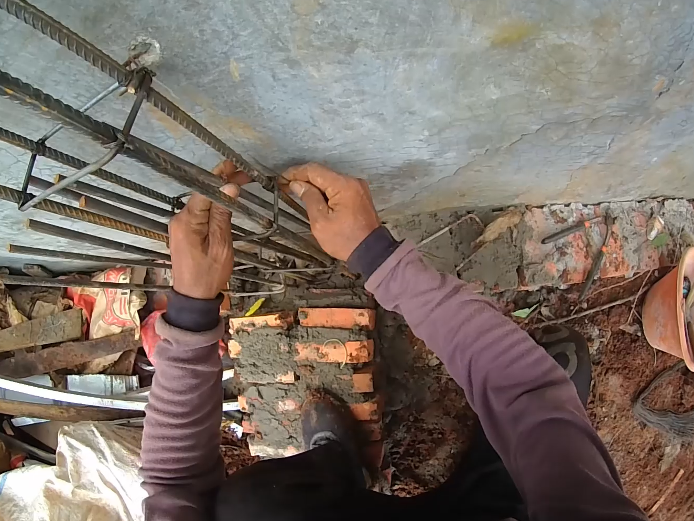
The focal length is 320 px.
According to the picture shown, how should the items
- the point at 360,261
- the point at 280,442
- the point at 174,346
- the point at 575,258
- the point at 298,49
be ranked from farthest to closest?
1. the point at 280,442
2. the point at 575,258
3. the point at 360,261
4. the point at 174,346
5. the point at 298,49

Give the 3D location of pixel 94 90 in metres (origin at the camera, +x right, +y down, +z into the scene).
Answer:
(-0.184, -0.132, 0.160)

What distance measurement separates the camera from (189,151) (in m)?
0.293

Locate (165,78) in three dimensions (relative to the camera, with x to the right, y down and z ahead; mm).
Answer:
(-126, -133, 177)

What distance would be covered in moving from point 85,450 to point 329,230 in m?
0.764

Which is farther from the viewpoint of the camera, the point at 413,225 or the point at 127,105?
the point at 413,225

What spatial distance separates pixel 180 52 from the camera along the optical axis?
156 mm

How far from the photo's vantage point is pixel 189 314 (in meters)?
0.265

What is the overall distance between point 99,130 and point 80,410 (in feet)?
2.871

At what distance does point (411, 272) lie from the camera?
0.311 meters

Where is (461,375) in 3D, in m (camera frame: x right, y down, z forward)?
(0.117, 0.113, 0.294)

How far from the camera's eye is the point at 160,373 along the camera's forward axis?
0.266m

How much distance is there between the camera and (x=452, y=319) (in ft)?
0.973

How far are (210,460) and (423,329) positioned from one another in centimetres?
27.5

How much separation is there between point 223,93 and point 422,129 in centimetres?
19.3

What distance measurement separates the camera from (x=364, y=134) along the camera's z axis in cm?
30.7

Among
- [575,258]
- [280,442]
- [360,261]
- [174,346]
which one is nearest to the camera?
[174,346]

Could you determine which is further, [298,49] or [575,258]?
[575,258]

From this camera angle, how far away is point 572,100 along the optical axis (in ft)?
0.754

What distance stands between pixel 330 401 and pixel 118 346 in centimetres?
60.4

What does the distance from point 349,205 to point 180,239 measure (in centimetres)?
16.1

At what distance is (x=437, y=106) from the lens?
26.2 cm

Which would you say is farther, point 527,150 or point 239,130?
point 527,150
